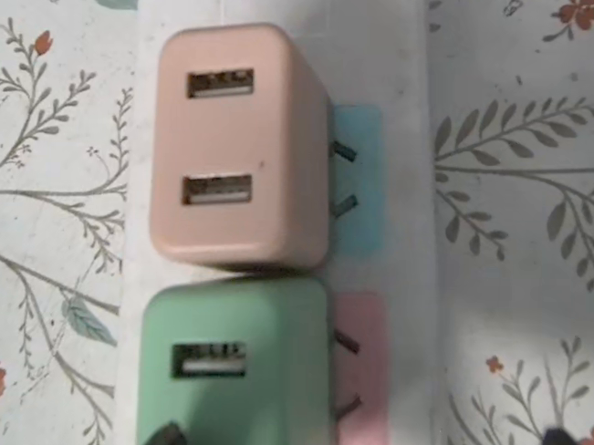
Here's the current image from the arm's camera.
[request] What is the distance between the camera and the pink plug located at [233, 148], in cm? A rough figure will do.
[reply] 11cm.
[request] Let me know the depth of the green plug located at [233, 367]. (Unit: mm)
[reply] Maybe 107mm.
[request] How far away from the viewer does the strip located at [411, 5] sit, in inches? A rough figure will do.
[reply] Depth: 6in.
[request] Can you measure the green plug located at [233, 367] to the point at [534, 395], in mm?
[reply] approx 96mm
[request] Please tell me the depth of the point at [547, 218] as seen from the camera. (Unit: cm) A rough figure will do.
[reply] That's 17cm.
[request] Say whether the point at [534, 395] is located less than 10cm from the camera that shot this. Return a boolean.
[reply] False
